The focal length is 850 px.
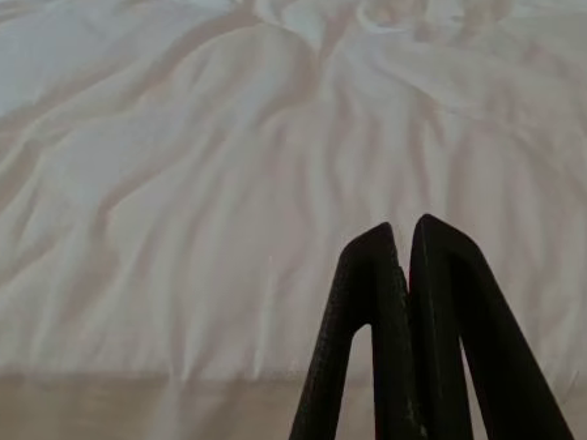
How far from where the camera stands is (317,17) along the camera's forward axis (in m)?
0.586

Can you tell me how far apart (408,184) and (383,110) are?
2.79 inches

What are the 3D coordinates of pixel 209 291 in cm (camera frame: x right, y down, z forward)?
(-3.9, 3.4, 40.1)

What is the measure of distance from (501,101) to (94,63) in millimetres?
247

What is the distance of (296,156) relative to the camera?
18.10 inches

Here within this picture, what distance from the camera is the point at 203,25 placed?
57.4 centimetres

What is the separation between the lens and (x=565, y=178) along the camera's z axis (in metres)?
0.456

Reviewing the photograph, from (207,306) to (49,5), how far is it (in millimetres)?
294

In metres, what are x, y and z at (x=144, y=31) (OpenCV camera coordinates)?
(-0.096, -0.121, 0.565)

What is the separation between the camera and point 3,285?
0.403m

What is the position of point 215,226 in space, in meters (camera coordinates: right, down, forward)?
(-0.038, 0.004, 0.423)

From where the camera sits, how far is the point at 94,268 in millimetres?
409

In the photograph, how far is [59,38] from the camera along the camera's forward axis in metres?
0.555

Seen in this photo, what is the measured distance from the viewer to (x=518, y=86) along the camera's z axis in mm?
522

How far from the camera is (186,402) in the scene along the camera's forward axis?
0.387m
